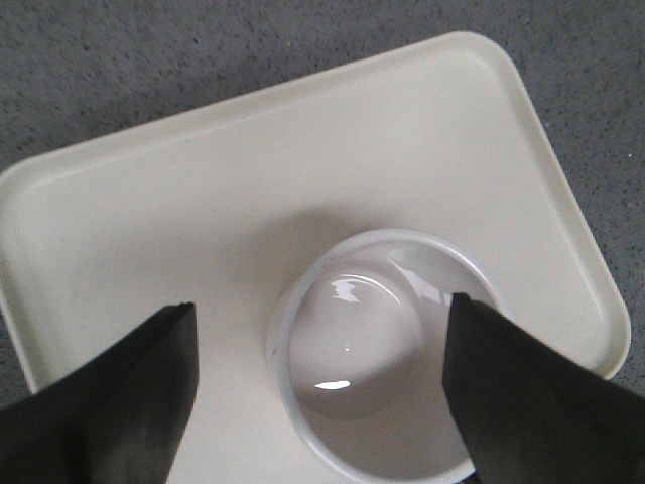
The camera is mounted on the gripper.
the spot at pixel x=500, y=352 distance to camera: 0.091 metres
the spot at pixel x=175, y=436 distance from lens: 0.100 metres
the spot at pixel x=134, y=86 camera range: 0.262 metres
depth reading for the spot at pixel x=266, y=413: 0.247 metres
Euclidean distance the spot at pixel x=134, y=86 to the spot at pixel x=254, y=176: 0.078 metres
